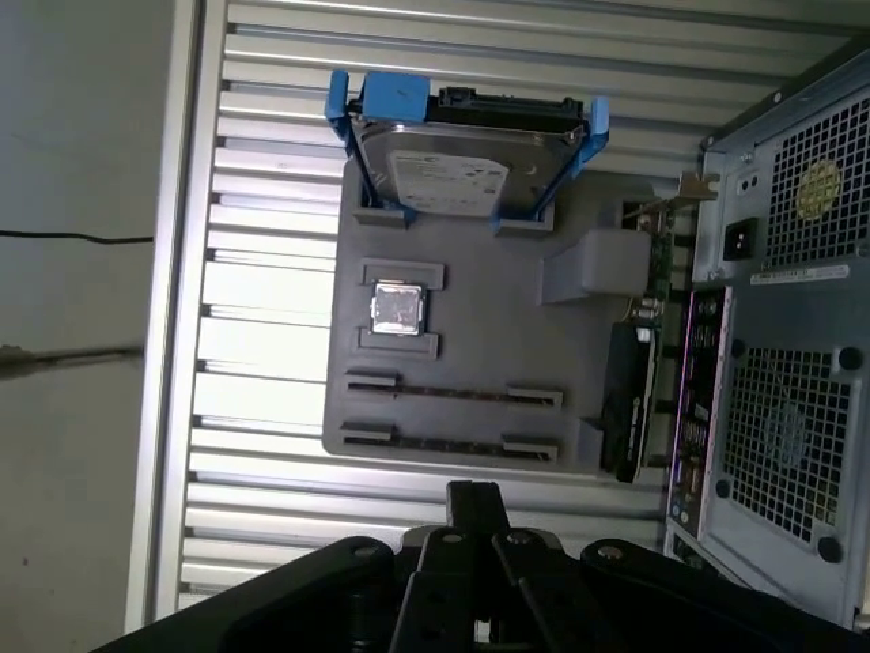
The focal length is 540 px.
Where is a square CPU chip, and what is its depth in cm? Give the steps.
Position in the image: (397, 308)
Opposite edges: (370, 306), (423, 310)
Size in the image = √((423 − 370)² + (310 − 306)²) = 53 px
Real size ≈ 3.5 cm
Distance from the camera = focal length × real size ÷ size in the image = 540 × 3.5 ÷ 53 = 35.7 cm
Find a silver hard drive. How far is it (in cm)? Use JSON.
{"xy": [462, 155], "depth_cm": 24.9}
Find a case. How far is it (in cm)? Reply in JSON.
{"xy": [789, 313], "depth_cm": 26.7}
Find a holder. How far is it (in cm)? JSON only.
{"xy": [428, 275], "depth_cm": 36.1}
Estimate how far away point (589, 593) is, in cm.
8.7
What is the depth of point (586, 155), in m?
0.237
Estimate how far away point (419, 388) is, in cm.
36.8
